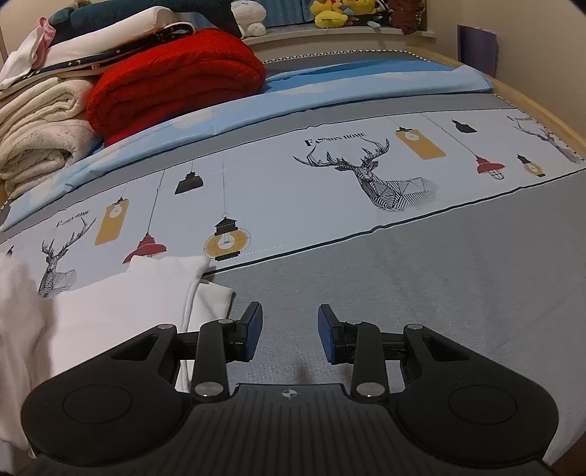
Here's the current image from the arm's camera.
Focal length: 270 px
### Is the spot at (423, 116) more remote from the camera than the printed bedcover near (293, 190)? Answer yes or no. If it isn't there, say 'unknown'.
Yes.

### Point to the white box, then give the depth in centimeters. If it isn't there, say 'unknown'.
unknown

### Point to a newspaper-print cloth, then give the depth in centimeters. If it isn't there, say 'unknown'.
unknown

